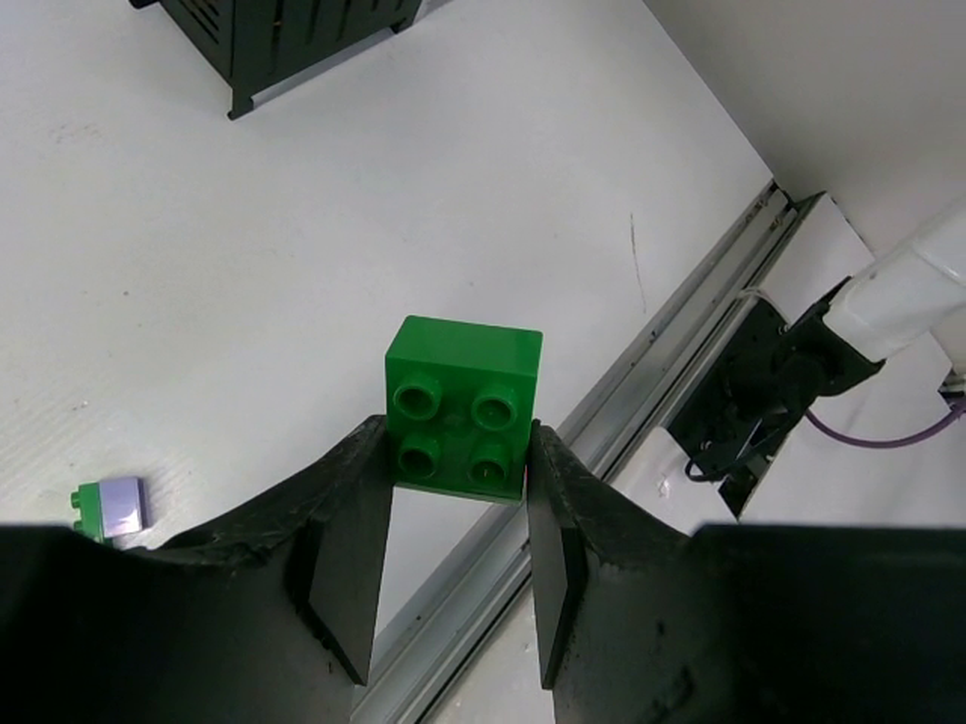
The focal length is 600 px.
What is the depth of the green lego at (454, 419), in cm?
14.0
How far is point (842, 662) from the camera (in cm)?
2.9
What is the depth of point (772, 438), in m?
0.56
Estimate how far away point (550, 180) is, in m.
0.54
